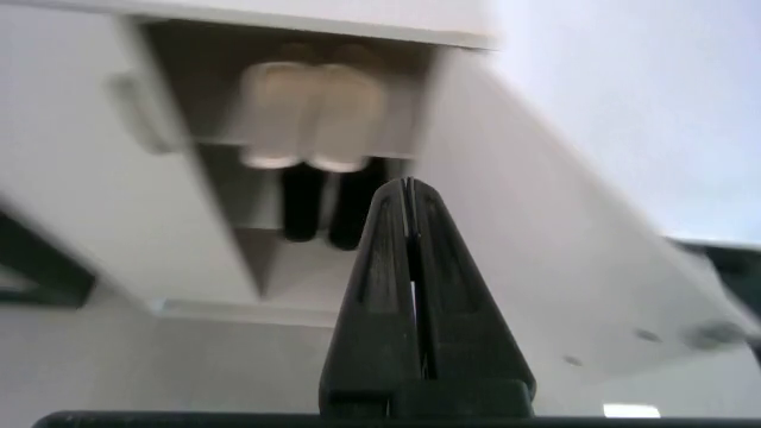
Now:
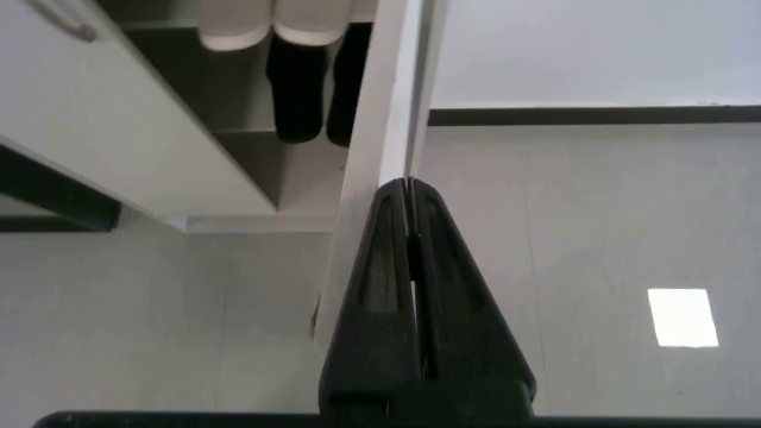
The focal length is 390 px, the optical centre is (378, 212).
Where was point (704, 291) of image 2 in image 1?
[655, 410]
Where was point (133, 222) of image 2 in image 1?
[105, 302]
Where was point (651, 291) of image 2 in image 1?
[606, 406]
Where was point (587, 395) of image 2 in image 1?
out of view
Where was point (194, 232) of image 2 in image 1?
[169, 315]
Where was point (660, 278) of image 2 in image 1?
[612, 394]
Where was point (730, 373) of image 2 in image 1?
out of view
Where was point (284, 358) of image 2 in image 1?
out of view
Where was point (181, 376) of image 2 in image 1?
out of view
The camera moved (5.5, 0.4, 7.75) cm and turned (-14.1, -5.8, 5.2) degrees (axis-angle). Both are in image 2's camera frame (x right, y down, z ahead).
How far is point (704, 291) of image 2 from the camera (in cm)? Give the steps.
Match in image 1: (655, 410)
Lens distortion: small
With the camera's turn undone = (655, 410) rotated by (14.1, 5.8, -5.2) degrees = (705, 285)
Disparity in y = 285 − 291 = -6 px, too small to triangulate
Depth by eye ≈ 83.6 cm
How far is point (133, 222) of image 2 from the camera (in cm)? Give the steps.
Match in image 1: (105, 302)
Lens distortion: small
With the camera's turn undone = (105, 302) rotated by (14.1, 5.8, -5.2) degrees = (171, 222)
Disparity in x = 171 − 133 = 38 px
Pixels from centre = 171 − 378 = -207 px
Depth = (focal length × move right − pixels from centre × move ahead) / disparity = (390 × 5.5 − (-207) × 7.75) / 38 = (2145 − (-1604.25)) / 38 = 3749.25 / 38 = 98.7 cm
